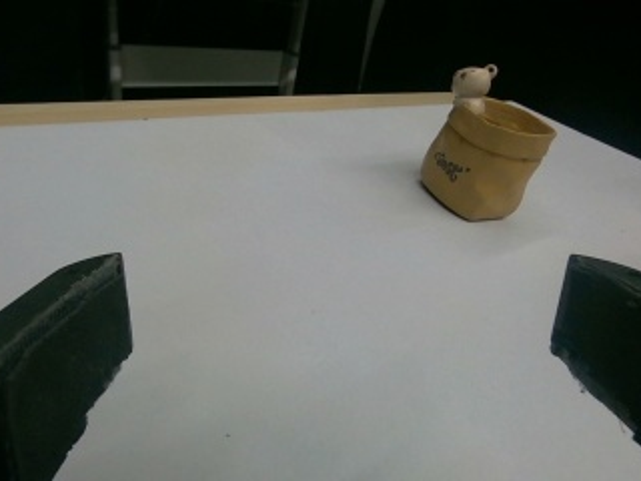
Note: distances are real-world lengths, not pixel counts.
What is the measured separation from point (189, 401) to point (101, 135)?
0.822 feet

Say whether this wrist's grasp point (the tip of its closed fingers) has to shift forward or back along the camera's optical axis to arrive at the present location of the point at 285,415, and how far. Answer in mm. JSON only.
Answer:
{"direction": "forward", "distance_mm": 68}

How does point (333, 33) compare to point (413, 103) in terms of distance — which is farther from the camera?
point (333, 33)

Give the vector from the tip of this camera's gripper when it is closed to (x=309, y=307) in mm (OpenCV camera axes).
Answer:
(-11, 29, 123)

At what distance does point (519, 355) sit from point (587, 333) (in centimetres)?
18.0

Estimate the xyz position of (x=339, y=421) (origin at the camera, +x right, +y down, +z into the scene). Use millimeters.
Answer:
(8, 77, 186)

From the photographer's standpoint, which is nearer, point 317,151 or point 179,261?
point 179,261

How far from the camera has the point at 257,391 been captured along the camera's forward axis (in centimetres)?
18.8

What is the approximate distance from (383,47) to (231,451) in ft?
6.027

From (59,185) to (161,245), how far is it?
90 mm

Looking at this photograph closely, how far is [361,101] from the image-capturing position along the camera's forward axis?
0.587 meters

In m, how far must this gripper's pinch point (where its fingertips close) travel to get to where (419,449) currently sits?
0.113

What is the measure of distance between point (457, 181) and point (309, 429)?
0.761ft

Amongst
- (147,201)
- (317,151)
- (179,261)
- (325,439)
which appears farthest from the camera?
(317,151)

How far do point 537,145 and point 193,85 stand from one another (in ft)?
5.370

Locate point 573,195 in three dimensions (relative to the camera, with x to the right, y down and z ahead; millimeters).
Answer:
(255, -45, 446)

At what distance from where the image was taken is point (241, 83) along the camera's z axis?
71.92 inches

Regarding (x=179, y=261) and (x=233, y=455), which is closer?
(x=233, y=455)

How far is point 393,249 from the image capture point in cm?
29.9

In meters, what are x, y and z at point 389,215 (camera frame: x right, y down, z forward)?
(0.052, -0.019, 0.334)

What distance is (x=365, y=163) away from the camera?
400 millimetres

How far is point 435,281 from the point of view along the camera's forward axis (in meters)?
0.281

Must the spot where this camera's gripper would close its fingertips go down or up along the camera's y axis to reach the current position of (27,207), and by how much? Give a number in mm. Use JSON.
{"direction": "up", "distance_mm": 27}

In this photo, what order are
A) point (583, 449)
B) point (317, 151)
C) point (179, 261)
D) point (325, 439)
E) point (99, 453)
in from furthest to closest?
point (317, 151) > point (179, 261) > point (583, 449) > point (325, 439) > point (99, 453)

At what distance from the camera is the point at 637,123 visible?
1083 mm

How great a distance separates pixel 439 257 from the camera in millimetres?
302

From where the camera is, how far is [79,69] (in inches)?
50.62
